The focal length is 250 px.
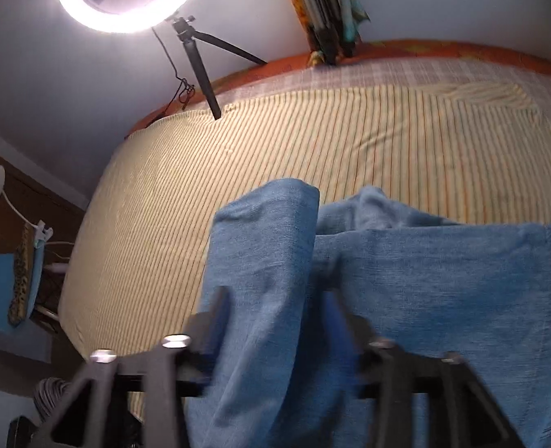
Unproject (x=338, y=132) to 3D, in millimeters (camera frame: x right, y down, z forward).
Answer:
(73, -107, 273)

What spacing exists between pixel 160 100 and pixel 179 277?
54.7 centimetres

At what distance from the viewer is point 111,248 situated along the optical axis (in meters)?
0.382

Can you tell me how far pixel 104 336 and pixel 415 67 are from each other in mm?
626

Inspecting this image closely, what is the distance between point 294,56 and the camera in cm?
42.0

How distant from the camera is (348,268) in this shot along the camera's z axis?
0.566 feet

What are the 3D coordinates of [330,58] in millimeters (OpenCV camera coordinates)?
(87, -267, 335)

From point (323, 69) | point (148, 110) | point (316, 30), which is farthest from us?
point (148, 110)

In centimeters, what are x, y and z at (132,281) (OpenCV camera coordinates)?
(-20.7, 8.3, 31.6)

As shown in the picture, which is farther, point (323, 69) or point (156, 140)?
point (156, 140)

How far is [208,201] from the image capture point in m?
0.312

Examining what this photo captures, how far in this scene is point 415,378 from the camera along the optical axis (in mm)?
59

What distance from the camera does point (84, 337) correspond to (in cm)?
32.8

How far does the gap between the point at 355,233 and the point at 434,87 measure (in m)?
0.244

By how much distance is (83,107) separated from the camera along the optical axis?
0.579 m

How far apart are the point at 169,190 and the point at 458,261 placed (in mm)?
375

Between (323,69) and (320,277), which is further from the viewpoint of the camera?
(323,69)

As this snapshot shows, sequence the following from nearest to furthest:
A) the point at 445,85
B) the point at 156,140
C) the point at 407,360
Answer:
the point at 407,360 → the point at 445,85 → the point at 156,140

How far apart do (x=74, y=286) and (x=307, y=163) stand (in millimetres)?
541

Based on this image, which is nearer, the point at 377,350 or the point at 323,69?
the point at 377,350

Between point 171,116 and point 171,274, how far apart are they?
1.264 ft

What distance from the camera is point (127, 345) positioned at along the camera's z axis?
0.271 m

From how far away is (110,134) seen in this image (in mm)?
723
